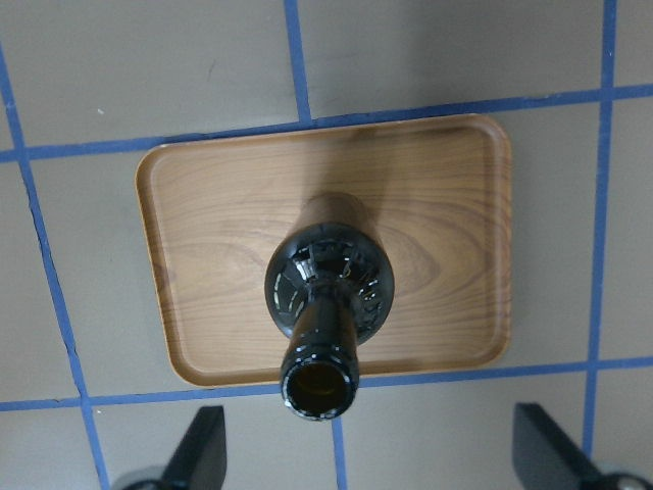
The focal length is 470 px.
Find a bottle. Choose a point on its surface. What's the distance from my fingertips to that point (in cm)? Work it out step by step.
Where the fingertips would meet: pixel (365, 416), depth ≈ 16.0 cm
Bottle: pixel (330, 281), depth ≈ 23.0 cm
Forward = object depth - fingertip depth = 23.0 - 16.0 = 7.0 cm
Right of the fingertips ≈ -1.2 cm
Down from the fingertips ≈ -4.0 cm
Distance = √(forward² + right² + down²) = √(7.0² + (-1.2)² + (-4.0)²) = 8.2 cm
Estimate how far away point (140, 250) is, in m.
0.416
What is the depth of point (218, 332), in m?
0.433
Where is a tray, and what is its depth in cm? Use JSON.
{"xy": [220, 201], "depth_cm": 40.3}
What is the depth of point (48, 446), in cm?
47.2
